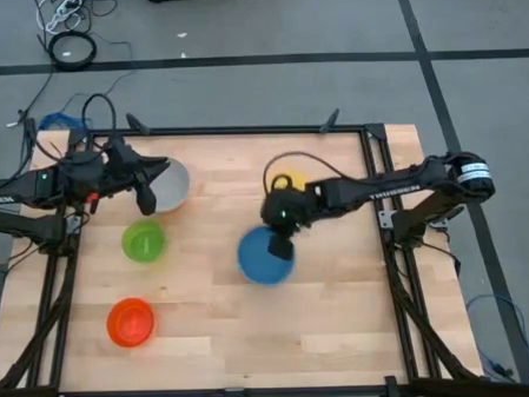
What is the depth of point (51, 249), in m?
0.918
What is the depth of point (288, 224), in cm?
86.8
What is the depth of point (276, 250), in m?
0.848
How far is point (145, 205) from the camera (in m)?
0.732
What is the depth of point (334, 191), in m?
0.747
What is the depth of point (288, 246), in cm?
86.3
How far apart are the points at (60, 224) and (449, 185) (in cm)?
84.8
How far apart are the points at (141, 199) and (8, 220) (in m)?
0.346
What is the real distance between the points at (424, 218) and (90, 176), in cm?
70.8
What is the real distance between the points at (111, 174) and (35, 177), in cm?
13.6
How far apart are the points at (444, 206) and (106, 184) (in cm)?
68.8
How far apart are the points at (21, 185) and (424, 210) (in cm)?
83.3
